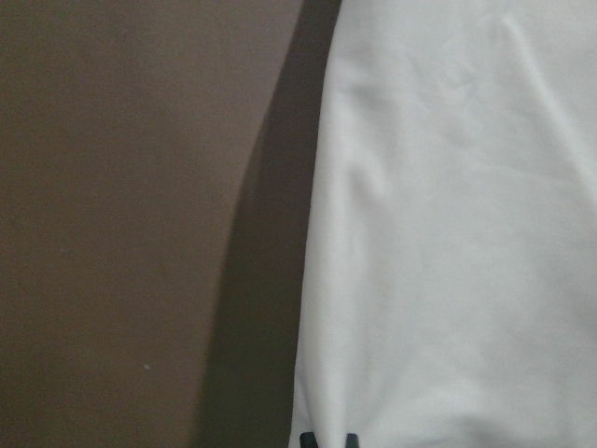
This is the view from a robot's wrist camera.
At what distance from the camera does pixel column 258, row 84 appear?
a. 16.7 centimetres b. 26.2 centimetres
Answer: a
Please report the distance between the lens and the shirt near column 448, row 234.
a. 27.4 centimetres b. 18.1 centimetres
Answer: b
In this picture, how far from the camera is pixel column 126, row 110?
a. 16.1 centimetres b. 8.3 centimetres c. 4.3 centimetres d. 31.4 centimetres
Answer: a
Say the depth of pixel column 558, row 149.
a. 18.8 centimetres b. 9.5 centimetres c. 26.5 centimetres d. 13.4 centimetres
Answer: a
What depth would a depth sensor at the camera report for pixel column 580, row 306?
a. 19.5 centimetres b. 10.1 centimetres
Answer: a
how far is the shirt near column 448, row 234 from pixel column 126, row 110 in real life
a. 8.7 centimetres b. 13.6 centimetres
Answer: b
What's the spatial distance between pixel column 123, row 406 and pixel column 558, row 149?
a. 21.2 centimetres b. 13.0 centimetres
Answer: a
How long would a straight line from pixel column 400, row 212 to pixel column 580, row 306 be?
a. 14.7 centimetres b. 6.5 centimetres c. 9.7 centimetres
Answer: c
